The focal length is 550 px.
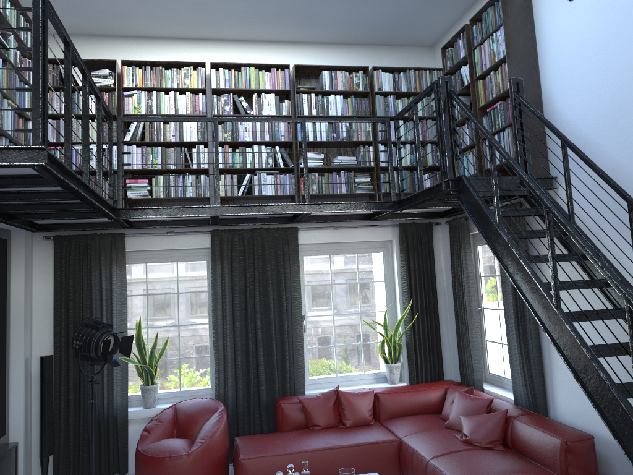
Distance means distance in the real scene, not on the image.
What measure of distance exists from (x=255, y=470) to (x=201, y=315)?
71.5 inches

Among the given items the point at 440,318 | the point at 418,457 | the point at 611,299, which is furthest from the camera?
the point at 440,318

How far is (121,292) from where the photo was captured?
552 cm

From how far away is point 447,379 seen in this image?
244 inches

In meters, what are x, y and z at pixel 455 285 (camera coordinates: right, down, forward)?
(1.52, 0.77, 6.00)

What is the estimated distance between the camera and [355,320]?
6.22m

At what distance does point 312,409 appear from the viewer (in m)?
5.30

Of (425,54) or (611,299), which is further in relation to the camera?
(425,54)

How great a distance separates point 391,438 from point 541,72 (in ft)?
11.3

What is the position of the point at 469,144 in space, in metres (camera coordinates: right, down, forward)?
(1.46, -0.68, 5.22)

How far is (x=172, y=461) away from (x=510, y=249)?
3271 mm

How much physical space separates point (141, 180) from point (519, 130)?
3596 mm

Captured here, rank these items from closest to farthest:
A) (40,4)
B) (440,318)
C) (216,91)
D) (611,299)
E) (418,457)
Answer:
1. (40,4)
2. (611,299)
3. (418,457)
4. (216,91)
5. (440,318)

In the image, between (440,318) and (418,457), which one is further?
(440,318)

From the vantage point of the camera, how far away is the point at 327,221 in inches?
239

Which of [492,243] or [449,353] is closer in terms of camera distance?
[492,243]

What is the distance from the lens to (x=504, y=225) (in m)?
5.00

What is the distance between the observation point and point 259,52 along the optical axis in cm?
623

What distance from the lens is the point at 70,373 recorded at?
17.4 feet

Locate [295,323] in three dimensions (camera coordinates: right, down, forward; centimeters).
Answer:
(-22, 114, 581)

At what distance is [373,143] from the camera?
606 cm

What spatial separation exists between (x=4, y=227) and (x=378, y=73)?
4108mm

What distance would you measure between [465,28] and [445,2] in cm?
52
